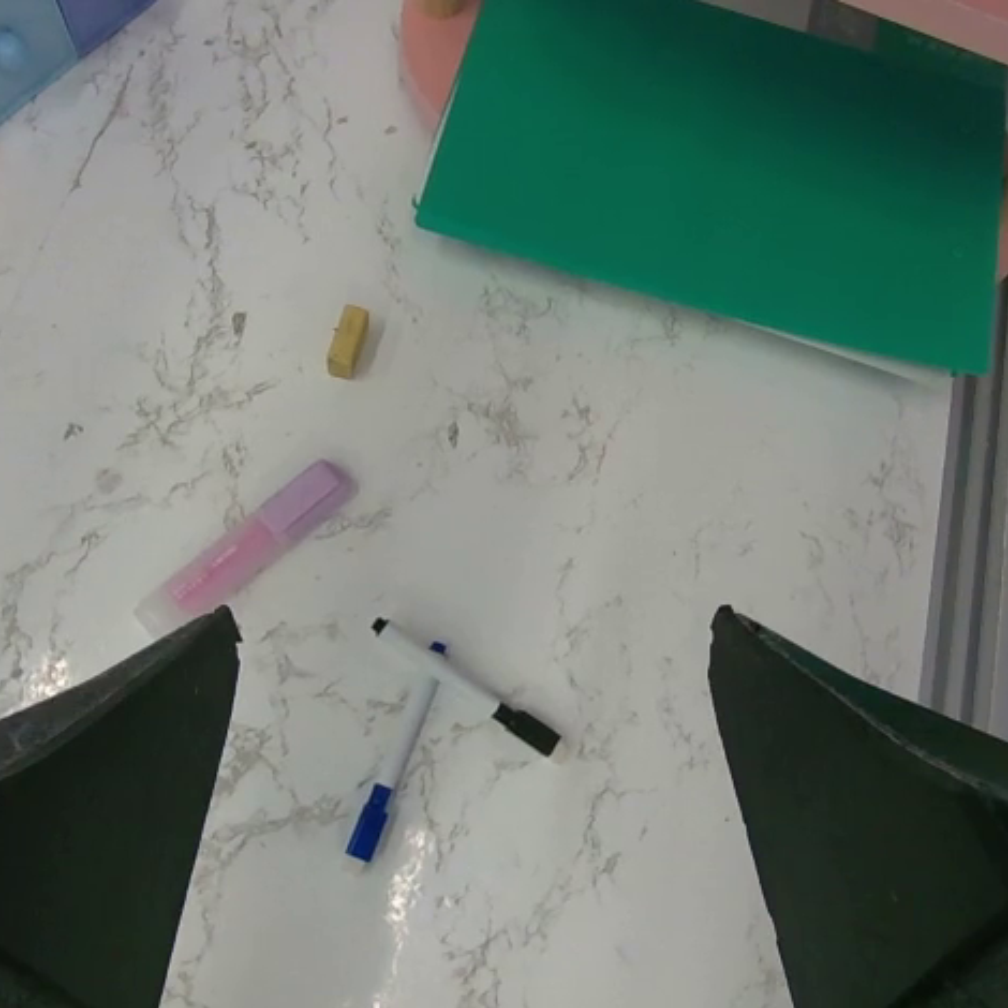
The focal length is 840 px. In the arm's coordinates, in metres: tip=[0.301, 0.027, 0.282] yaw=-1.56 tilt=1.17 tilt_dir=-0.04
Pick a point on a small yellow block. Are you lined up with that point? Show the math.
Small yellow block: at (344, 352)
Where the gripper would land if it went straight down: (399, 725)
Error right in the picture ≈ -0.034 m
Error up in the picture ≈ 0.184 m
Picture right, in the arm's axes = (cos(yaw), sin(yaw)) = (cos(-1.56), sin(-1.56)) = (0.011, -1.000)
Picture up, in the arm's axes = (-sin(yaw), cos(yaw)) = (1.000, 0.011)
Move = error right * picture right + error up * picture up = -0.034 * (0.011, -1.000) + 0.184 * (1.000, 0.011) = (0.184, 0.036) m
Goal = tip + move = (0.301, 0.027) + (0.184, 0.036) = (0.485, 0.063) m
Distance to move = sqrt(0.184^2 + 0.036^2) = 0.187 m
Lined up (within 0.02 m)? 0.187 >= 0.02, so no
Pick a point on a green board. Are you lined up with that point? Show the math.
Green board: at (695, 155)
Where the gripper would land if it went straight down: (399, 725)
Error right in the picture ≈ 0.155 m
Error up in the picture ≈ 0.307 m
Picture right, in the arm's axes = (cos(yaw), sin(yaw)) = (cos(-1.56), sin(-1.56)) = (0.011, -1.000)
Picture up, in the arm's axes = (-sin(yaw), cos(yaw)) = (1.000, 0.011)
Move = error right * picture right + error up * picture up = 0.155 * (0.011, -1.000) + 0.307 * (1.000, 0.011) = (0.309, -0.152) m
Goal = tip + move = (0.301, 0.027) + (0.309, -0.152) = (0.610, -0.125) m
Distance to move = sqrt(0.309^2 + (-0.152)^2) = 0.344 m
Lined up (within 0.02 m)? 0.344 >= 0.02, so no
